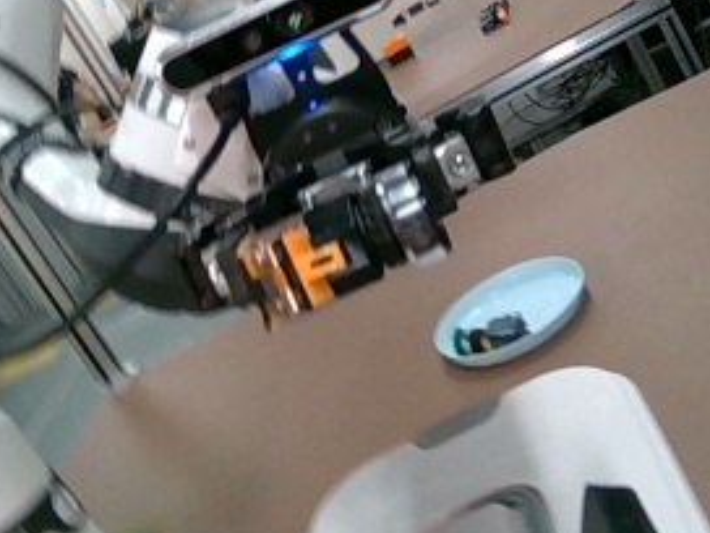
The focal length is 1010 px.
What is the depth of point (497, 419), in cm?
67.1
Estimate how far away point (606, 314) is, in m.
1.046
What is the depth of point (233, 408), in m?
1.338
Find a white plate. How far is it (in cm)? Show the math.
Location: (539, 288)
Edges: (440, 349), (583, 278)
Span in the image = √((583 - 440)² + (349 - 278)²) = 160 px
Physical span ≈ 17.6 cm
Depth = focal length × physical span / span in the image = 1010 × 17.6 / 160 = 111.1 cm
